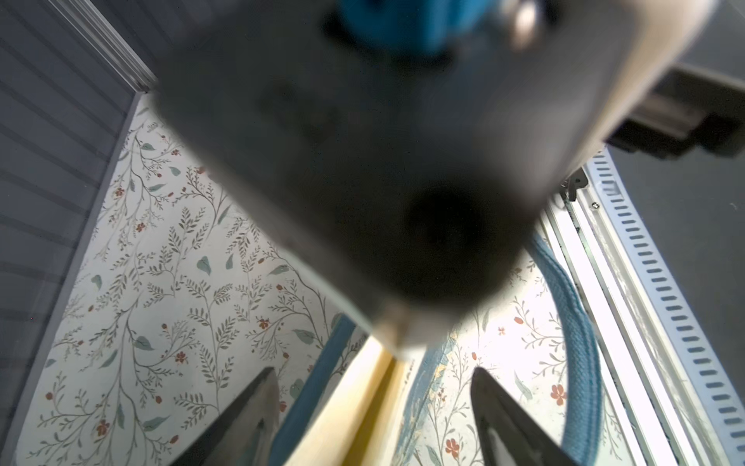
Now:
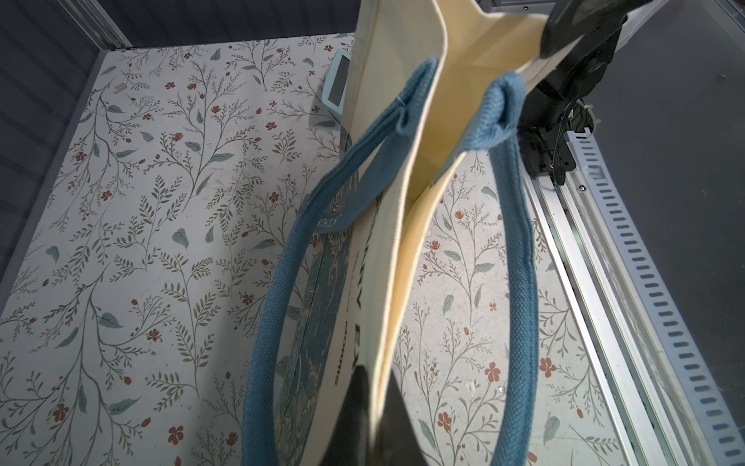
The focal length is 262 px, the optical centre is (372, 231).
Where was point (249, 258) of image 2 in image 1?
[265, 283]
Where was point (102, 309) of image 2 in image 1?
[137, 333]
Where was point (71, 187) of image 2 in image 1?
[112, 220]
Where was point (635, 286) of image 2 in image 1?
[655, 309]
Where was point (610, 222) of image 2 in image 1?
[626, 240]
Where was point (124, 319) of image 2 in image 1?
[156, 342]
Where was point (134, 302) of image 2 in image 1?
[164, 326]
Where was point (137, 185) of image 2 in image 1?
[166, 216]
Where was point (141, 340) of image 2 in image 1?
[170, 362]
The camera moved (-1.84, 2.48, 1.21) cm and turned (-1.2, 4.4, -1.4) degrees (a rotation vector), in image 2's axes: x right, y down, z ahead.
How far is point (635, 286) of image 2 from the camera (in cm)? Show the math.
Match in image 1: (655, 309)
Lens distortion: small
Without the rotation = (655, 309) rotated by (1.2, -4.4, 1.4) degrees = (612, 304)
Disparity in x = 612 - 635 = -23 px
Pixels from centre = 612 - 372 = 240 px
Depth = (focal length * move right - pixels from centre * move ahead) / disparity = (262 * (-1.84) - 240 * 1.21) / (-23) = (-482.08 - 290.4) / (-23) = -772.48 / (-23) = 33.6 cm
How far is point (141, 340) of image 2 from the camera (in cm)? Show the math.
Match in image 1: (170, 362)
Lens distortion: small, but non-square pixels can throw off triangulation
Depth ≈ 31.1 cm
